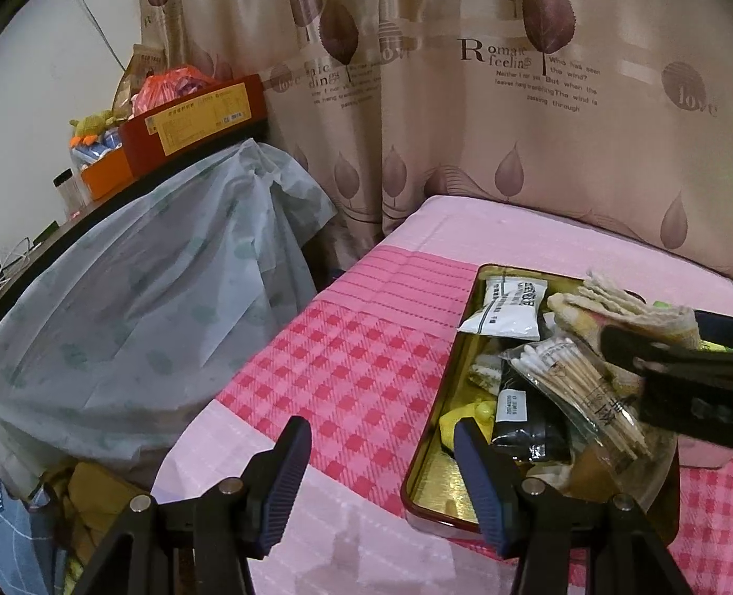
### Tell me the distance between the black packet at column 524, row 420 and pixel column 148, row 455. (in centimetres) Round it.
75

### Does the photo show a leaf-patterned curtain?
yes

